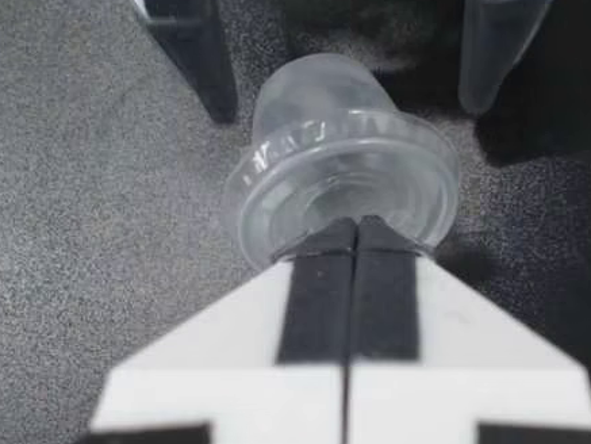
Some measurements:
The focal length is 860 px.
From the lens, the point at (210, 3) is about 6.2in away.
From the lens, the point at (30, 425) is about 7.9in away.
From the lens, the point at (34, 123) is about 8.8in away.
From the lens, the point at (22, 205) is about 8.6in away.
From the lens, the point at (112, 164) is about 8.3in away.
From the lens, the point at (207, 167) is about 8.0in away.
